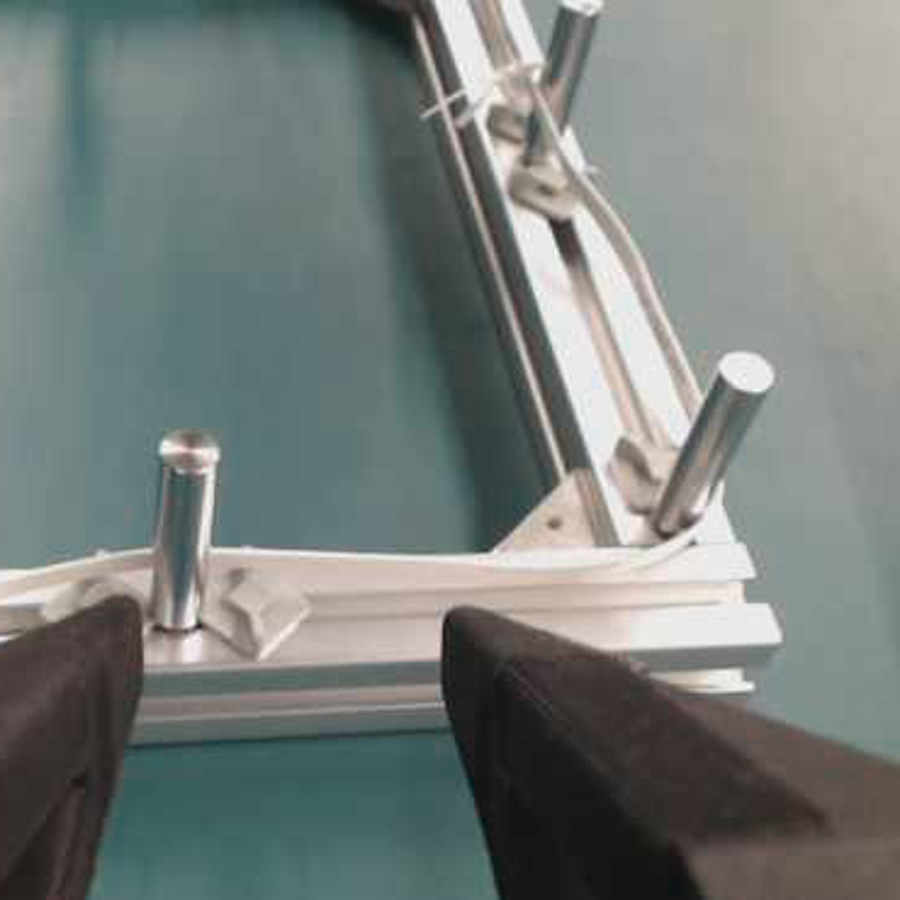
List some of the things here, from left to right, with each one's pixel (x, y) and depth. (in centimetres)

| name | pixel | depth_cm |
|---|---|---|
| metal cylindrical peg | [188, 460] | 30.4 |
| metal cylindrical peg | [567, 69] | 44.0 |
| white cable | [592, 565] | 36.3 |
| white cable | [643, 283] | 43.6 |
| metal cylindrical peg | [740, 385] | 33.4 |

